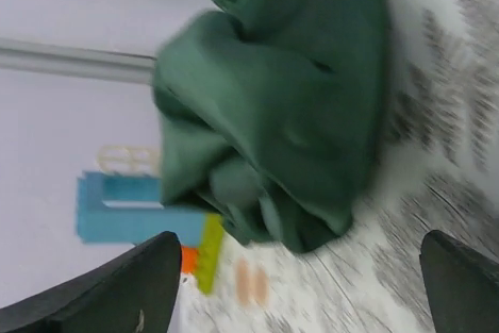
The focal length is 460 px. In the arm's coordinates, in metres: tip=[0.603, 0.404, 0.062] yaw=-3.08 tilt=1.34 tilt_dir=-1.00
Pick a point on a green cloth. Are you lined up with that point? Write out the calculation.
Green cloth: pixel (269, 84)
Going straight down, the gripper lands at: (425, 242)
Offset right in the picture ~ 0.005 m (measured in the arm's xy plane; from this camera angle, the point appears left of the landing spot)
Offset up in the picture ~ 0.049 m
Picture right, in the arm's axes = (cos(yaw), sin(yaw)) = (cos(-3.08), sin(-3.08)) = (-0.998, -0.062)
Picture up, in the arm's axes = (-sin(yaw), cos(yaw)) = (0.062, -0.998)
Move = offset right * picture right + offset up * picture up = 0.005 * (-0.998, -0.062) + 0.049 * (0.062, -0.998) = (-0.002, -0.049) m
Goal = tip + move = (0.603, 0.404) + (-0.002, -0.049) = (0.601, 0.355) m
Distance to move = sqrt((-0.002)**2 + (-0.049)**2) = 0.049 m
Lined up (within 0.02 m)? 0.049 >= 0.02, so no
